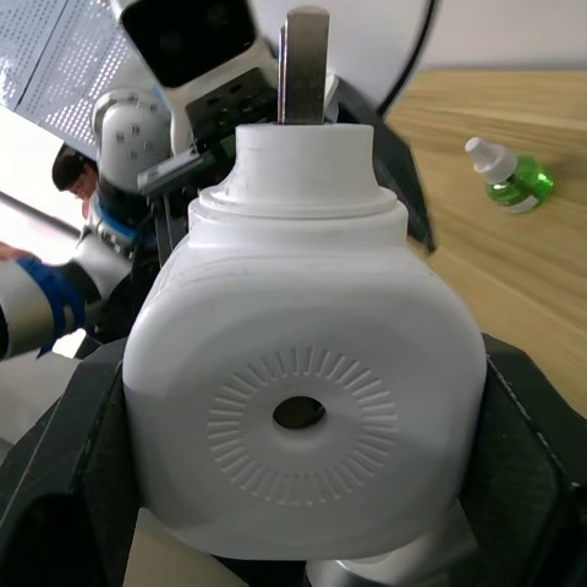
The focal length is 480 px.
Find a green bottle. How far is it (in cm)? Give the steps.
Location: (519, 182)
Opposite edges: (467, 142), (542, 203)
Size in the image = sqrt((542 - 467)^2 + (203 - 142)^2) = 97 px
True size ≈ 8.0 cm
Depth = focal length * true size / size in the image = 480 * 8.0 / 97 = 39.6 cm
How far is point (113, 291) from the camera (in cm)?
34.7
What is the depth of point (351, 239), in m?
0.07
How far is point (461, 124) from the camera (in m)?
0.51
